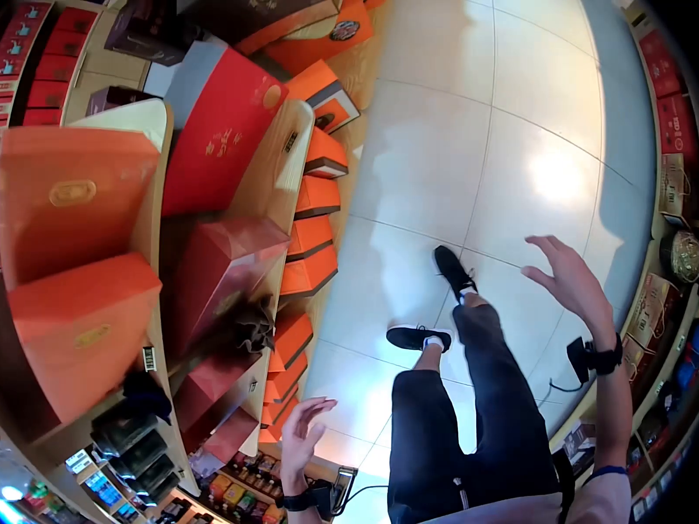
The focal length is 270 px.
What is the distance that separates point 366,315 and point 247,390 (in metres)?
0.57

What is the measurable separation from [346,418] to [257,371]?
0.77 m

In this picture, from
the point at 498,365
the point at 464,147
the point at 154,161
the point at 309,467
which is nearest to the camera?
the point at 154,161

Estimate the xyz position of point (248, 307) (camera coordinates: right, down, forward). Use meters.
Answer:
(-0.260, 0.118, 0.658)

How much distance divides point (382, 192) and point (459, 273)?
41.9cm

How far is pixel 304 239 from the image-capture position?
0.77 metres

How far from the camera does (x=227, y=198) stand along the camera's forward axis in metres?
0.65

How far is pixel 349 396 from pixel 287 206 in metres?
1.03

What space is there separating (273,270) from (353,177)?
0.48m

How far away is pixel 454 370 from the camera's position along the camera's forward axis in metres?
1.06

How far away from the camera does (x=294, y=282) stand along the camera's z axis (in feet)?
2.44

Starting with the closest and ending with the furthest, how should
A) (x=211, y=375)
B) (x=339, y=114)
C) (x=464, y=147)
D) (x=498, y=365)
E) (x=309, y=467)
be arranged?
(x=498, y=365)
(x=211, y=375)
(x=339, y=114)
(x=464, y=147)
(x=309, y=467)

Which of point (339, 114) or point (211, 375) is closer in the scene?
point (211, 375)

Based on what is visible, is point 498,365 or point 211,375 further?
point 211,375

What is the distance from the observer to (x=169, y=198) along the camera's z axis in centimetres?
48.0

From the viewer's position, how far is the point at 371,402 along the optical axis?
4.138 ft

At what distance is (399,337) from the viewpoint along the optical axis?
1.08 m

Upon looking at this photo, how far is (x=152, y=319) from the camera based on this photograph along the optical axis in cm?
34.0

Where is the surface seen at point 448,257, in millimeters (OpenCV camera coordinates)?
(370, -18, 953)

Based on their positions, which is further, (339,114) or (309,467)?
(309,467)

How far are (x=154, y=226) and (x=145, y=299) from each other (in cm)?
10.5

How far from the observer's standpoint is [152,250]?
1.015 ft

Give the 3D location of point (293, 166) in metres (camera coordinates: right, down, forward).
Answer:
(-0.131, -0.228, 0.603)
